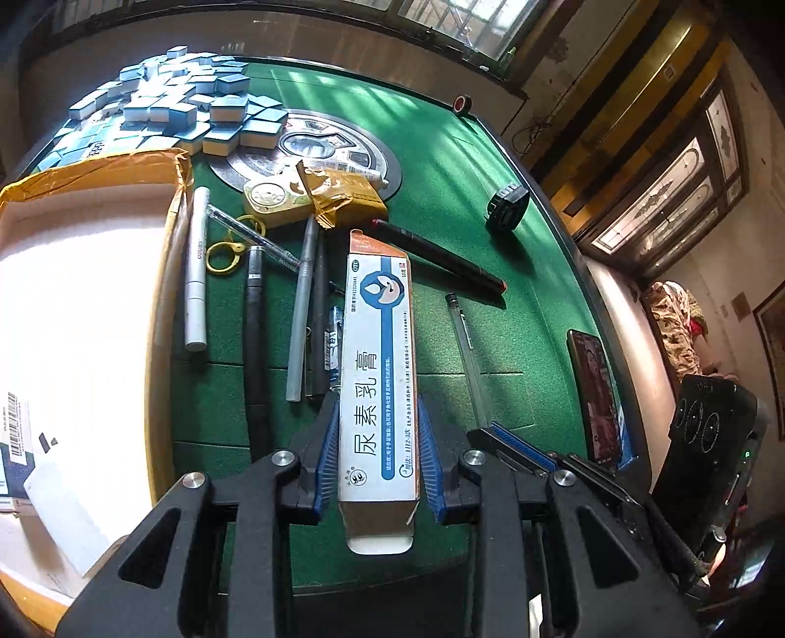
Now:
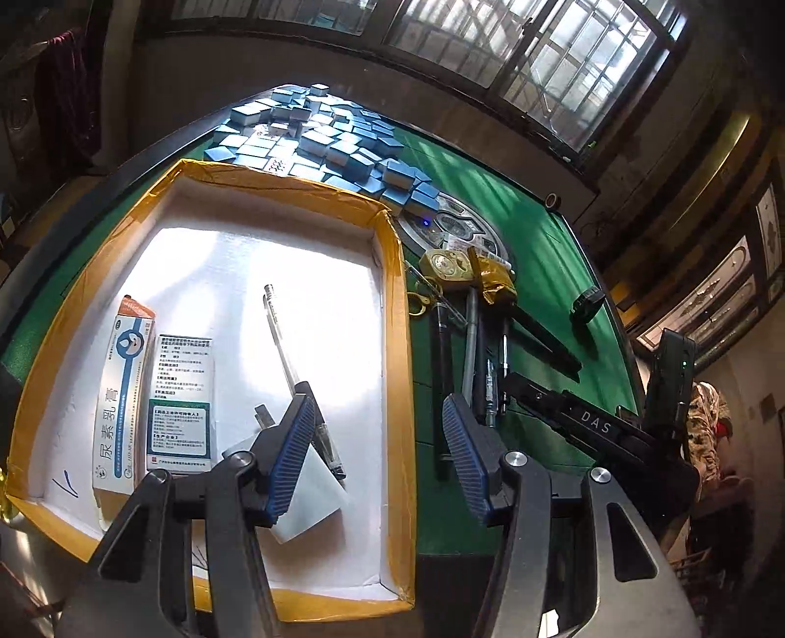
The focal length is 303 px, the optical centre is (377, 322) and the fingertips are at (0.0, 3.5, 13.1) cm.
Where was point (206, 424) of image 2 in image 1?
[3, 464]
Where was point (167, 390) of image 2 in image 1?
out of view
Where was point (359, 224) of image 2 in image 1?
[164, 181]
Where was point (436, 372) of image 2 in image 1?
[244, 343]
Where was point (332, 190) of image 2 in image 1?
[125, 155]
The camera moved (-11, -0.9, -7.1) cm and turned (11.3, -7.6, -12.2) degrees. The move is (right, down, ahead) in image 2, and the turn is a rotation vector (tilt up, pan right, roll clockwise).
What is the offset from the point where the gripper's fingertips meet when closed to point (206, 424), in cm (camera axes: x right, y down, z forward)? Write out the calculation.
Same point in image 1: (3, 464)
Lens distortion: too large to triangulate
Depth ≈ 12.5 cm
Right of the camera ≈ -8.4 cm
Down from the camera ≈ 5.0 cm
From the fingertips = (right, down, depth) - fingertips = (-8.4, 5.0, 12.5) - (0.0, 3.5, 13.1) = (-8.4, 1.5, -0.6) cm
Between the fingers? no
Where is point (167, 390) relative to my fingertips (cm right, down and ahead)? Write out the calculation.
Same point in image 1: out of view, so can't triangulate
Depth ≈ 12.4 cm
Right of the camera ≈ -10.7 cm
Down from the camera ≈ 3.5 cm
From the fingertips = (right, down, depth) - fingertips = (-10.7, 3.5, 12.4) - (0.0, 3.5, 13.1) = (-10.7, 0.0, -0.7) cm
Between the fingers? no
